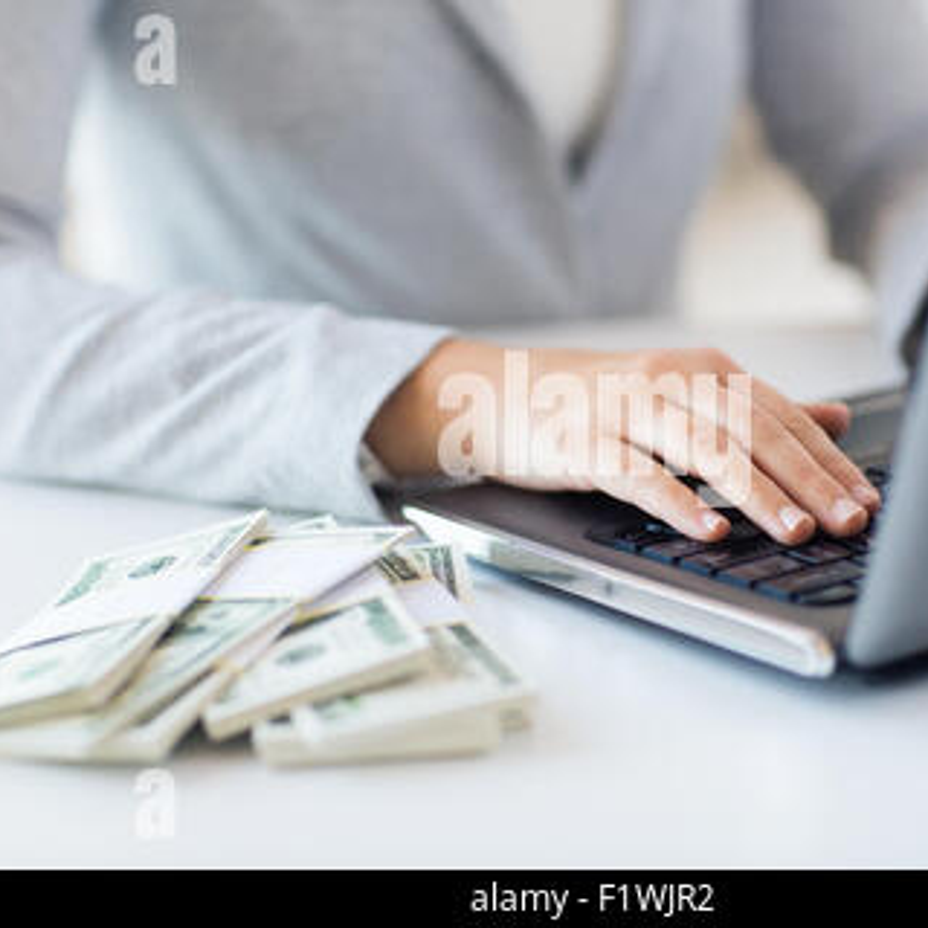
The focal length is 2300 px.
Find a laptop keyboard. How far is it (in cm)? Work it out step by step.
Pixel: (758, 558)
Opposite edges: (590, 537), (865, 564)
Span in pixels = √((865 − 590)² + (564 − 537)²) = 276 px
Physical span ≈ 9.6 cm
Distance = focal length × physical span ÷ span in pixels = 2300 × 9.6 ÷ 276 = 80.0 cm
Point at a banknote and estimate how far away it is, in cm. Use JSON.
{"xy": [149, 680], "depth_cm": 73.7}
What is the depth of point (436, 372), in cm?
97.3
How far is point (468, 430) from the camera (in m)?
0.94
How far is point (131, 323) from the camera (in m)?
1.01
